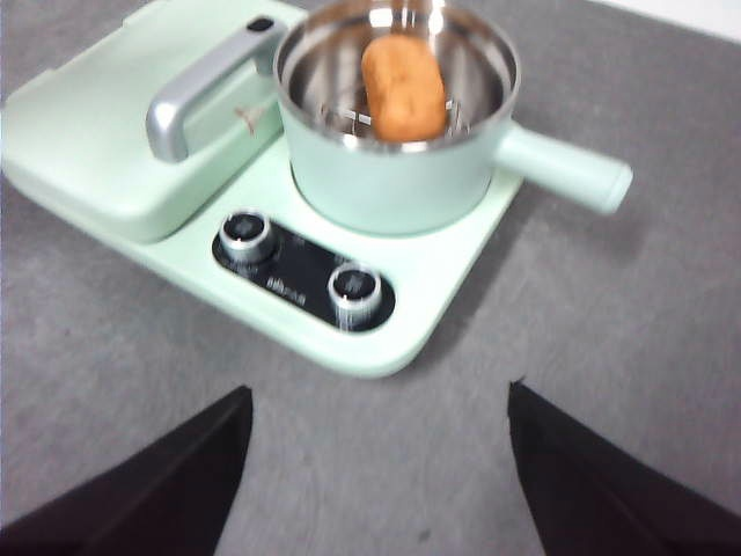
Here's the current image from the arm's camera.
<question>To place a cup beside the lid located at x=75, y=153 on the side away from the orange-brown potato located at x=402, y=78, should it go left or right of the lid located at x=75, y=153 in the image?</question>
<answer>left</answer>
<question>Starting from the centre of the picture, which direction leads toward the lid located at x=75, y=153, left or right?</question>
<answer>left</answer>
